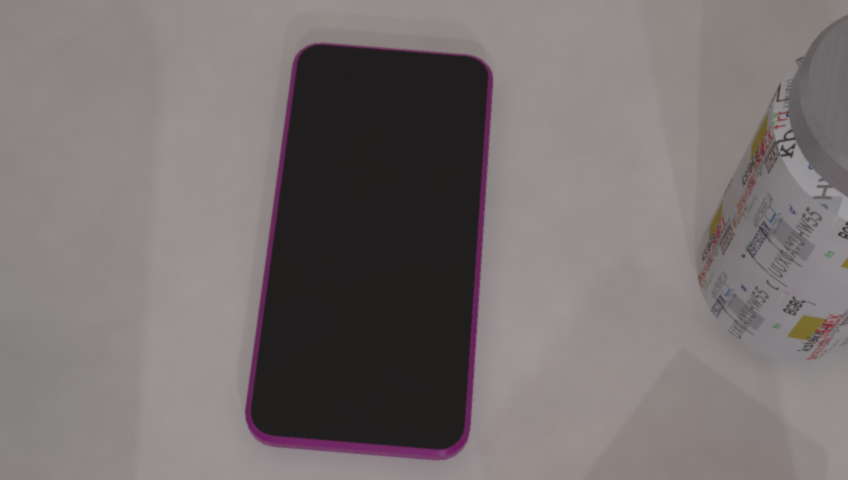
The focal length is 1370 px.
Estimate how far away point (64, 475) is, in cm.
46.5
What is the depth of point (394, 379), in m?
0.474
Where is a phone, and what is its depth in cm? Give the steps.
Location: (374, 255)
Opposite edges: (268, 242), (481, 259)
Apparent size = sqrt((481 - 268)^2 + (259 - 242)^2) = 214 px
Real size: about 7.7 cm
Depth = focal length * real size / apparent size = 1370 * 7.7 / 214 = 49.3 cm
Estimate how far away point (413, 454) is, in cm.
46.5
